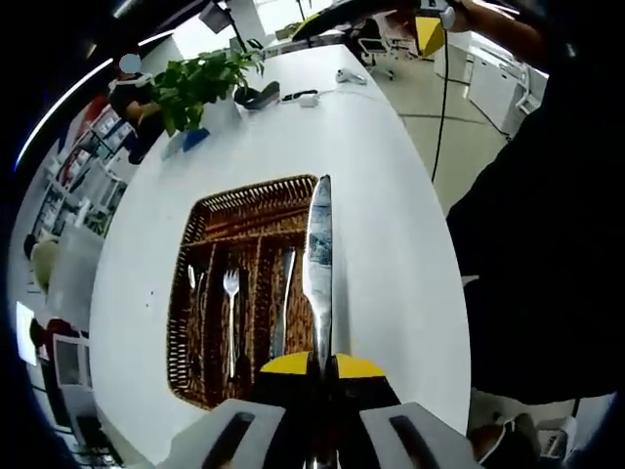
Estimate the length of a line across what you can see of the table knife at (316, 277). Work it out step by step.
Physical size ≈ 1.8 cm
Edge pixels: (303, 277), (331, 277)
Apparent size = 331 - 303 = 28 px
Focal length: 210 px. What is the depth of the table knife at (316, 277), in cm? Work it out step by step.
Distance from the camera = focal length · physical size / apparent size = 210 · 1.8 / 28 = 13.5 cm
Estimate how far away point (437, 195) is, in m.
1.15
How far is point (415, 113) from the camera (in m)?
1.48
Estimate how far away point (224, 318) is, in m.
0.28
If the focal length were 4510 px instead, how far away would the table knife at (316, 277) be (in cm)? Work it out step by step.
Distance from the camera = focal length · physical size / apparent size = 4510 · 1.8 / 28 = 289.9 cm
